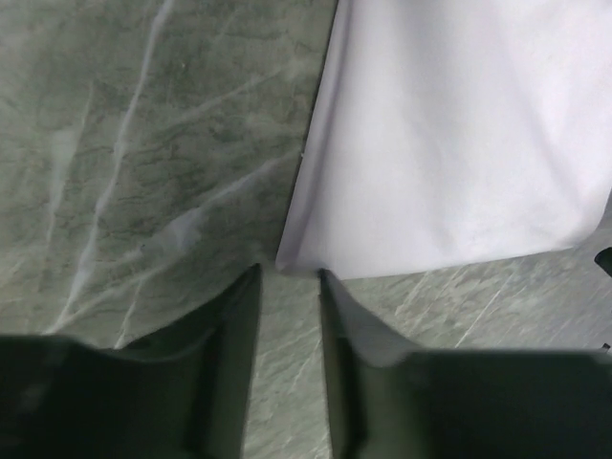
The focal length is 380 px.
depth to the spot at pixel x=556, y=105 - 16.8 cm.
closer one (the spot at pixel x=32, y=160, the spot at pixel x=94, y=295) - The spot at pixel x=32, y=160.
depth to the spot at pixel x=51, y=294 - 11.9 cm.
depth of the spot at pixel x=88, y=248 - 11.7 cm.
dist the spot at pixel x=556, y=105 to the spot at pixel x=94, y=295 - 20.6 cm.
the spot at pixel x=214, y=385 distance from viewpoint - 7.3 cm.
the spot at pixel x=580, y=313 depth - 44.7 cm.
